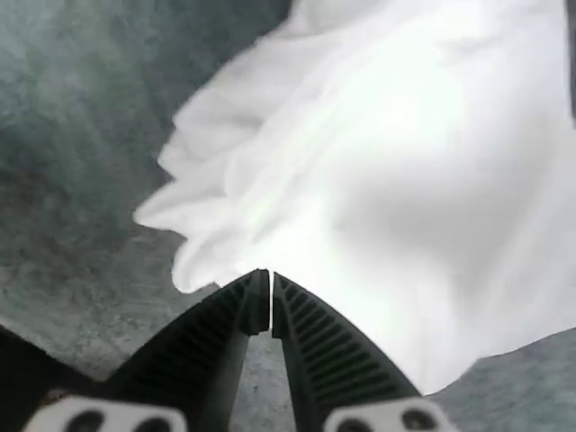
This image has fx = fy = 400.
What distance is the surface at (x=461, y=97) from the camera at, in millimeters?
The camera is 148 mm from the surface at (x=461, y=97).
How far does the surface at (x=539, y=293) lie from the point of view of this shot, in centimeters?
Around 19.0 cm.
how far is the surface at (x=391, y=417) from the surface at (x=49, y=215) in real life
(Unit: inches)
Close to 6.7 in.
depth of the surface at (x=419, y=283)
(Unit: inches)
The depth is 7.3 in.
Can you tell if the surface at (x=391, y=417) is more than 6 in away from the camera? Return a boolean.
false
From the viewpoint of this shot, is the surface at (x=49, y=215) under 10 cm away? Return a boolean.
false
